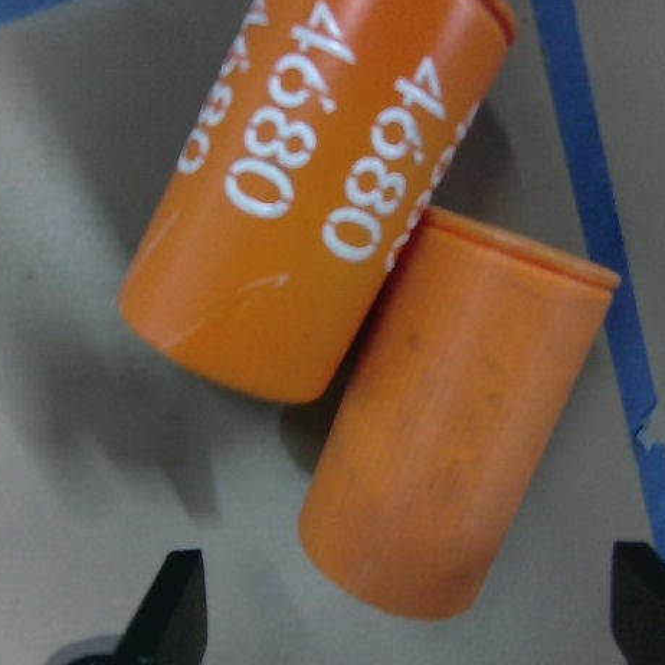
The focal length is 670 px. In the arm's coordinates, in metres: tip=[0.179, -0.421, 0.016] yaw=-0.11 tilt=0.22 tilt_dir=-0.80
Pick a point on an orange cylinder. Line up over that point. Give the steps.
Orange cylinder: at (351, 85)
Going straight down, the gripper lands at: (402, 561)
Error right in the picture ≈ -0.014 m
Error up in the picture ≈ 0.106 m
Picture right, in the arm's axes = (cos(yaw), sin(yaw)) = (cos(-0.11), sin(-0.11)) = (0.994, -0.110)
Picture up, in the arm's axes = (-sin(yaw), cos(yaw)) = (0.110, 0.994)
Move = error right × picture right + error up × picture up = -0.014 × (0.994, -0.110) + 0.106 × (0.110, 0.994) = (-0.002, 0.107) m
New position = tip + move = (0.179, -0.421) + (-0.002, 0.107) = (0.177, -0.314) m
Distance to move = √((-0.002)² + 0.107²) = 0.107 m
Lined up to begin with (within 0.02 m)? 0.107 ≥ 0.02, so no
